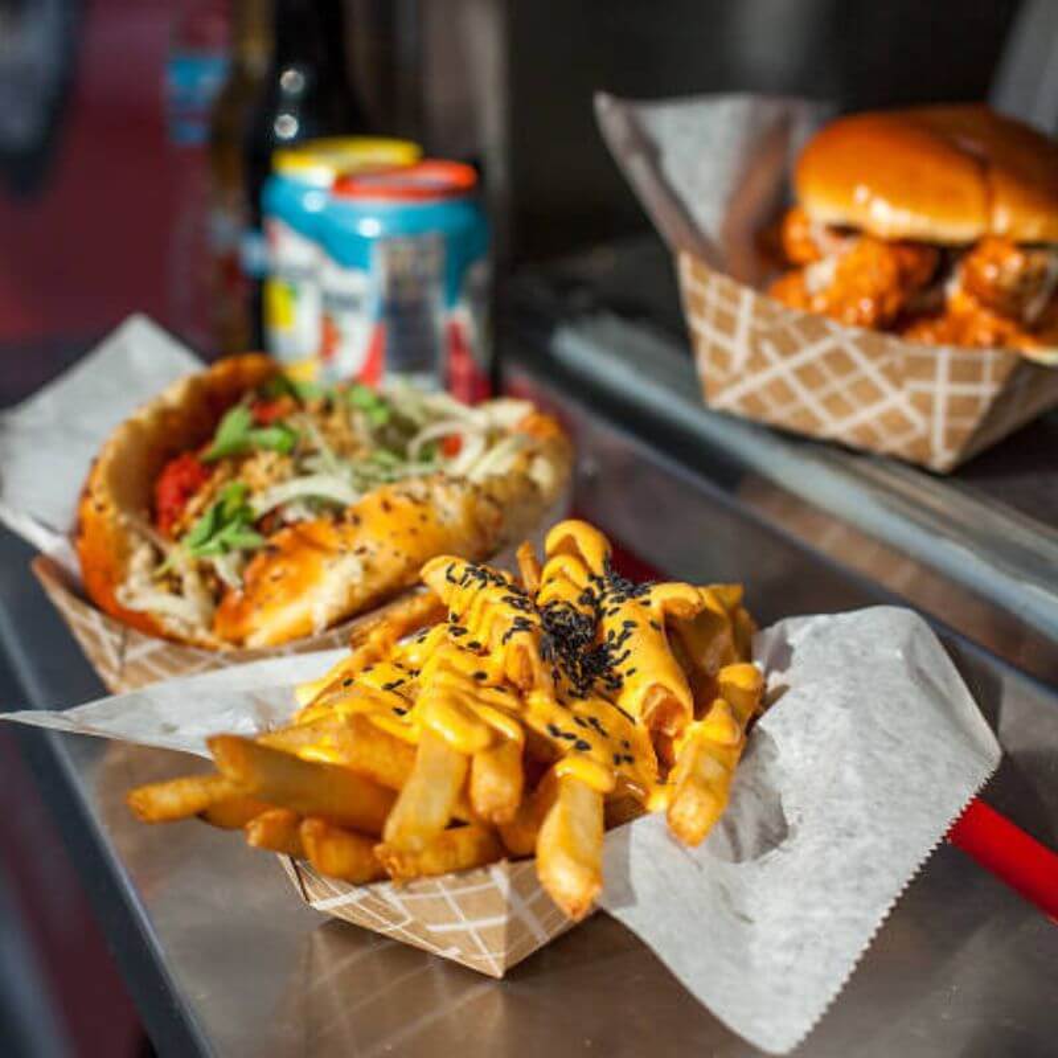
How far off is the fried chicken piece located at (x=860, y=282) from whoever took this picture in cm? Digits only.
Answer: 79.5
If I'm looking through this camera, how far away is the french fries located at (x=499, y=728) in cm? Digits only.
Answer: 54.9
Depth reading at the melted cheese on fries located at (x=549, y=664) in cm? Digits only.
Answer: 57.1
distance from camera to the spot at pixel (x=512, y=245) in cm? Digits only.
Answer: 103.0
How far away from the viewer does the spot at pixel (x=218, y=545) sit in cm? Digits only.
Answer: 72.4
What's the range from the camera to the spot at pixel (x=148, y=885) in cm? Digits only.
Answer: 63.2
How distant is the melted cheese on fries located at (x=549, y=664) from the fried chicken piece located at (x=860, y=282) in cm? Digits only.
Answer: 29.2
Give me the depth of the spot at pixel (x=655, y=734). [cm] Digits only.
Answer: 59.0
